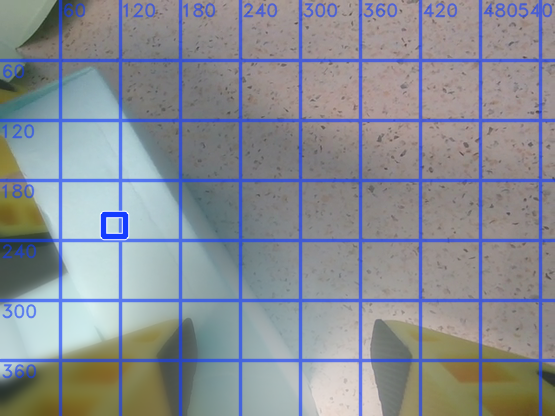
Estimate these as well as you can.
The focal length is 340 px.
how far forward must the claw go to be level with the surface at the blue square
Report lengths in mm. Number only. 26
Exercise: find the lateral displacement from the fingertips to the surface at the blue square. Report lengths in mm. left: 54
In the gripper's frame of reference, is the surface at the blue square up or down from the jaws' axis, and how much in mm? up: 21
